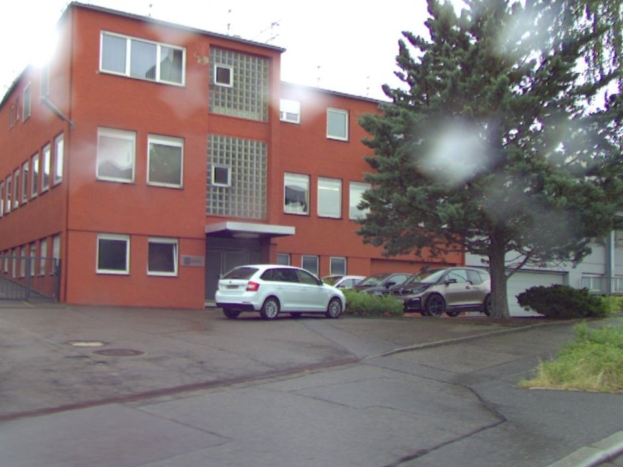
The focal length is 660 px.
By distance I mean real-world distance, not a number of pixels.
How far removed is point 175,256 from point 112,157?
5679 mm

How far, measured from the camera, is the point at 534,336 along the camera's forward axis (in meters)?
13.6

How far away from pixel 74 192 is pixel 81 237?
140 centimetres

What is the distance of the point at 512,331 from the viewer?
1426 centimetres

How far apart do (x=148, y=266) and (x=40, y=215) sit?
508 centimetres

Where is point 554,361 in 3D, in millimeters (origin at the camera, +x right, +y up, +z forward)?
(3047, -1596, 9217)

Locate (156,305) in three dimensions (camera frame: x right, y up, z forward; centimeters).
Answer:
(-493, -218, 2057)

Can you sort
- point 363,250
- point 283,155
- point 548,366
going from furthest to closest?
point 363,250
point 283,155
point 548,366

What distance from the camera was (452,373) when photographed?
880cm

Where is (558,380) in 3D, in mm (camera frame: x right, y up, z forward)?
(2827, -1674, 8418)

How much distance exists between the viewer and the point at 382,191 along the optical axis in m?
16.6

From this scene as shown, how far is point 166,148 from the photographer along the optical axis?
24.9 m

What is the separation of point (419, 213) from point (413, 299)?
489cm

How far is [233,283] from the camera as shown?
57.4 ft

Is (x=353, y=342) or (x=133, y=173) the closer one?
(x=353, y=342)

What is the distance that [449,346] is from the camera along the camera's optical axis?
1135 centimetres

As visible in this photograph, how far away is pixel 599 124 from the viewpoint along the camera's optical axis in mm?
16132

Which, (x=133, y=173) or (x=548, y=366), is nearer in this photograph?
(x=548, y=366)

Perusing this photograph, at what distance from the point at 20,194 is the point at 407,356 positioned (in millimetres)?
20833

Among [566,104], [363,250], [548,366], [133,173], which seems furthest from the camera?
[363,250]

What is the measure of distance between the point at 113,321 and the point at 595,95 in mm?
13340

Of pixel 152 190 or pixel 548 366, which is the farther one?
pixel 152 190

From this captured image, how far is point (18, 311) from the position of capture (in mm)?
15290
